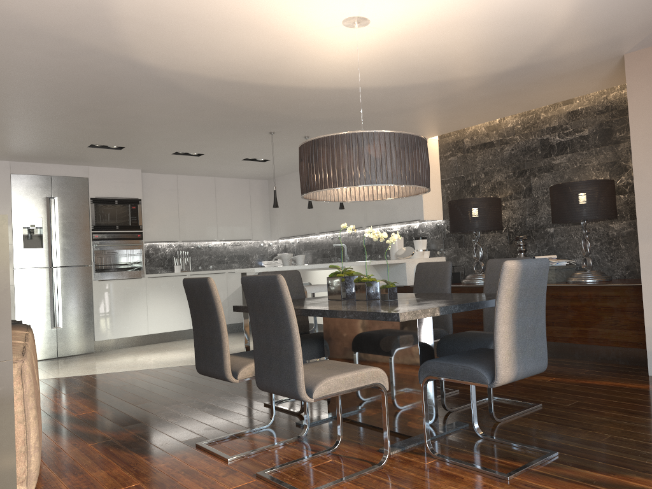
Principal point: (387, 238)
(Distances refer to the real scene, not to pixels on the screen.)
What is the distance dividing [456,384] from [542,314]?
1.84m

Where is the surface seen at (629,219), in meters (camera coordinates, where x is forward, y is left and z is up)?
(5.36, -2.32, 0.18)

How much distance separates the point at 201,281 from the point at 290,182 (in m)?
6.27

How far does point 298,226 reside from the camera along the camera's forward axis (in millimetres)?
8979

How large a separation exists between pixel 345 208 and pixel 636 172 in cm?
450

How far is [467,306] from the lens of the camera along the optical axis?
2804mm

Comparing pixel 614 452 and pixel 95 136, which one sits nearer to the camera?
pixel 614 452

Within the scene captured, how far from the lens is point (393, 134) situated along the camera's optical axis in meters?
3.13

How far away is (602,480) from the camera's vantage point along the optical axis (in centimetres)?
241

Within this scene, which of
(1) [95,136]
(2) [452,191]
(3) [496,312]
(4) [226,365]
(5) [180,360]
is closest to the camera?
(3) [496,312]

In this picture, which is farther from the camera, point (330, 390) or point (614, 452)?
point (614, 452)

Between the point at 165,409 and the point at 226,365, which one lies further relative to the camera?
the point at 165,409

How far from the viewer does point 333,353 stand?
3.64m

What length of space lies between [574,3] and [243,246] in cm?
735

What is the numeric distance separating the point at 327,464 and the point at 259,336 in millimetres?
747

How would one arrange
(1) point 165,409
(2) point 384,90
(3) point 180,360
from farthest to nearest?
(3) point 180,360
(2) point 384,90
(1) point 165,409

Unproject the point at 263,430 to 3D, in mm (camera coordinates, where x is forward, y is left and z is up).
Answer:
(3447, 762, -1176)

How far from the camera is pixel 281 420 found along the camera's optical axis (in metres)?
3.64

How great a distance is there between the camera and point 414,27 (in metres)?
3.64

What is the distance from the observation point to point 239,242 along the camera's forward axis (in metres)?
9.58

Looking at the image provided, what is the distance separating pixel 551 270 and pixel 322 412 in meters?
2.79

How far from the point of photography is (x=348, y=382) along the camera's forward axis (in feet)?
8.46

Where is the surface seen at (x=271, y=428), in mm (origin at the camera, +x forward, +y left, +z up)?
(3477, 722, -1175)
